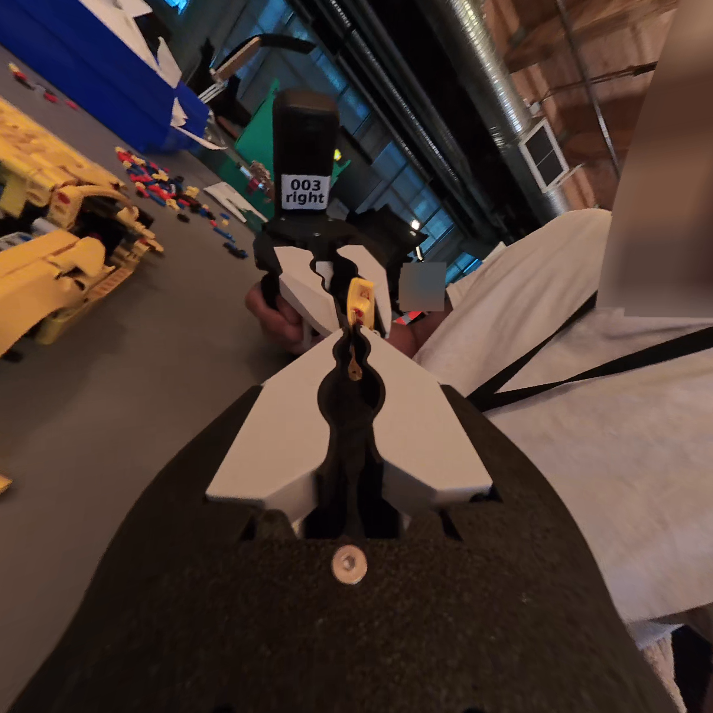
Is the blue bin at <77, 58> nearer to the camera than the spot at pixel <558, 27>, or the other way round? It's the blue bin at <77, 58>.
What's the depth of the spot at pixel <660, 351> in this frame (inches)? It's about 9.7 inches away.
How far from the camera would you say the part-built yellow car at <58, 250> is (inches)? 5.4 inches, roughly.
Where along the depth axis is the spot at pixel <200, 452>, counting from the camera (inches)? 2.9 inches, roughly.
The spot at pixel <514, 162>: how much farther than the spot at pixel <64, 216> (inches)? by 135.3 inches
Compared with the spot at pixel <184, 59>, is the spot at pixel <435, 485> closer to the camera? yes
